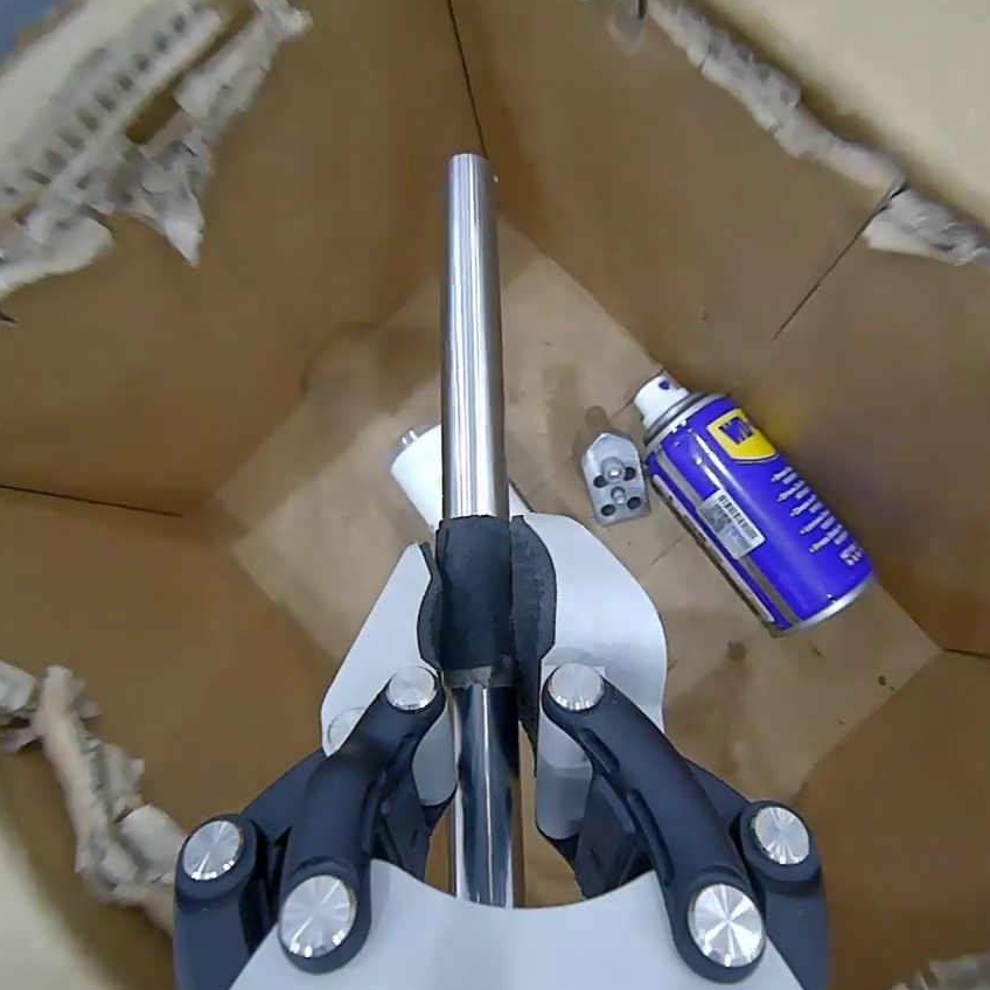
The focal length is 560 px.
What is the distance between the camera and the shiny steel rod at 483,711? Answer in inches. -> Roughly 4.5 inches from the viewpoint.
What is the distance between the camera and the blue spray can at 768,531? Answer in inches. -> Roughly 8.1 inches from the viewpoint.
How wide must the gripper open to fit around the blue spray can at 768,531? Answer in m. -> I'd put it at 0.045 meters.
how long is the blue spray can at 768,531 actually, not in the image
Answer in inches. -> Roughly 4.6 inches at its longest.
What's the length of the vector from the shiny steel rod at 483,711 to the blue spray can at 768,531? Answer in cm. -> My estimate is 13.9 centimeters.
